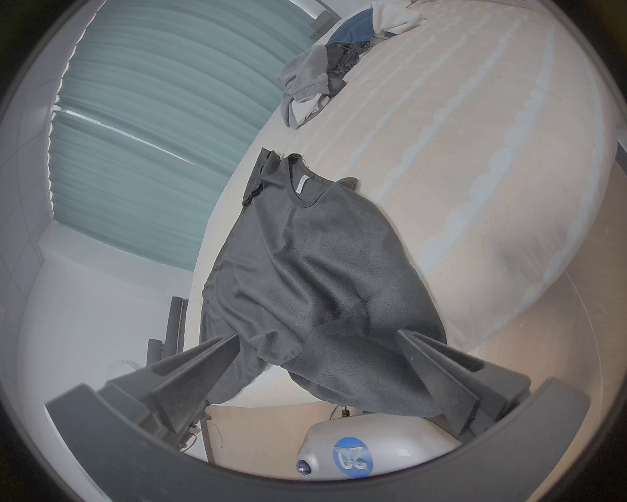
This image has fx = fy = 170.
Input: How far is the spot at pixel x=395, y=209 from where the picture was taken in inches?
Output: 5.3
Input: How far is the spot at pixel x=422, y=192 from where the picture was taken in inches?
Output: 4.7
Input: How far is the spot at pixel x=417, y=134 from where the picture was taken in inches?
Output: 5.3
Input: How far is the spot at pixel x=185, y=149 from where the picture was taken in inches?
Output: 47.7
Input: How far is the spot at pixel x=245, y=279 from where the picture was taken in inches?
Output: 11.7
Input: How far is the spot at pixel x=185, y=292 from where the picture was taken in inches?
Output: 83.7
